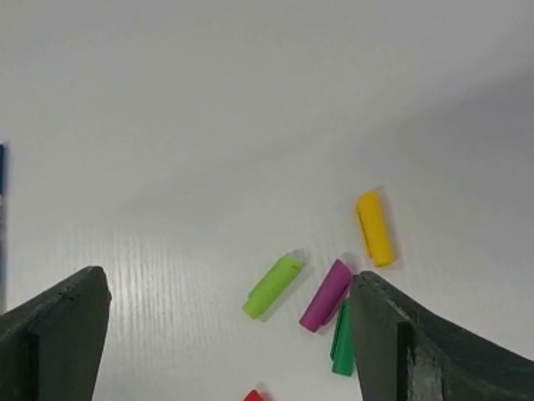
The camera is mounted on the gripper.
If you sort the yellow cap located at (370,211) and the light green cap located at (288,267) by x ascending, which is at index 0, the yellow cap located at (370,211) or the light green cap located at (288,267)?
the light green cap

If the gripper needs to retreat from the yellow cap located at (370,211), does it go right or left from the camera's viewpoint?
left

